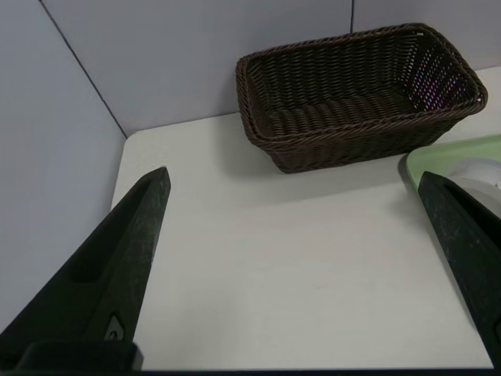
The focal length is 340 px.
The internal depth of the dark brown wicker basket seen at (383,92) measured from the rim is 95mm.
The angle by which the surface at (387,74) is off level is 86°.
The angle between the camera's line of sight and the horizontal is 50°.
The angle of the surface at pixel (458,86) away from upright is 15°.
